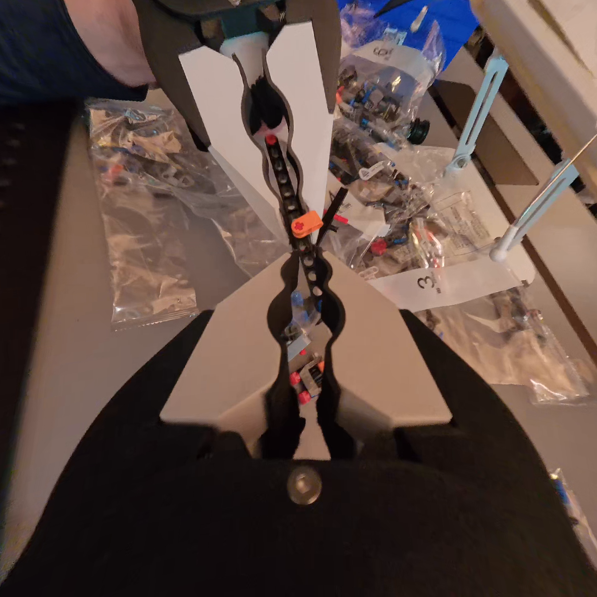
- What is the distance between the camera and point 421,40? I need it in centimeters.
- It's about 43.4 centimeters away.
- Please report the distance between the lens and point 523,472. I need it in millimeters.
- About 56 millimeters.
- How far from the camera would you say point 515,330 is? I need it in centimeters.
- 28.3 centimeters.
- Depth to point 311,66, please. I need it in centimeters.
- Depth: 13.4 centimeters.
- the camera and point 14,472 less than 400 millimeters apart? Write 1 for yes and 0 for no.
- 1
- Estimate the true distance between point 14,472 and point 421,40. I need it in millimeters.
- That's roughly 674 millimeters.
